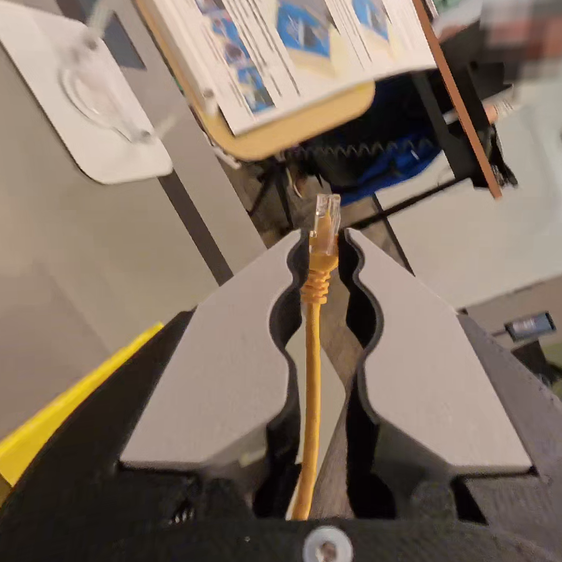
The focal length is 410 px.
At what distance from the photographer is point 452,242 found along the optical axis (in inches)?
178.93

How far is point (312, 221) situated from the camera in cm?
291.4

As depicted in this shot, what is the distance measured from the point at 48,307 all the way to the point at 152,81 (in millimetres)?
447

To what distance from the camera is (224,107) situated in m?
0.46

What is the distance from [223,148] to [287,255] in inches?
15.04

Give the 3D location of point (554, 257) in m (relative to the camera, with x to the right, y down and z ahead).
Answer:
(3.057, -0.266, 4.190)

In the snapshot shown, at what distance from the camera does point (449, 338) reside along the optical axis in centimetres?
8.5

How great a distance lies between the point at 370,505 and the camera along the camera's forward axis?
55.2 centimetres

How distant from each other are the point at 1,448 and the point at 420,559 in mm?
264

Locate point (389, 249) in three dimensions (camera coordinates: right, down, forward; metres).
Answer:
(1.260, -0.371, 4.498)

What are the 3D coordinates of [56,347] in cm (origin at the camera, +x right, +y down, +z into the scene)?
(-20.1, 5.9, 40.1)

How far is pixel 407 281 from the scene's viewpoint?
0.337 feet

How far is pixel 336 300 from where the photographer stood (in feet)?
8.99

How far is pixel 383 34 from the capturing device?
0.54 m

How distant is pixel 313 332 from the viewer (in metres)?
0.15
